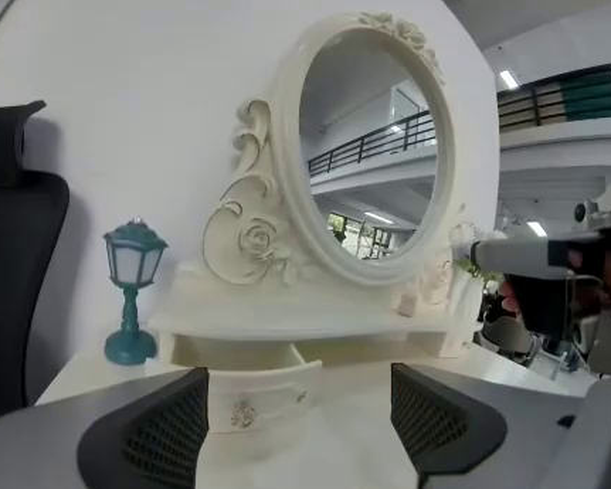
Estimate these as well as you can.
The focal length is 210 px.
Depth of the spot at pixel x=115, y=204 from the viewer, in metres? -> 0.324 metres
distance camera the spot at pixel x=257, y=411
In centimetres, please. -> 17.1 centimetres
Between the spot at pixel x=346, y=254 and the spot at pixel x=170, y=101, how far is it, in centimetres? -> 46.0 centimetres
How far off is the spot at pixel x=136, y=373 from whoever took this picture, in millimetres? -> 196 millimetres
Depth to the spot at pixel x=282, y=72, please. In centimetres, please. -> 32.2 centimetres
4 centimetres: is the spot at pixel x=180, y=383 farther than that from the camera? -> Yes
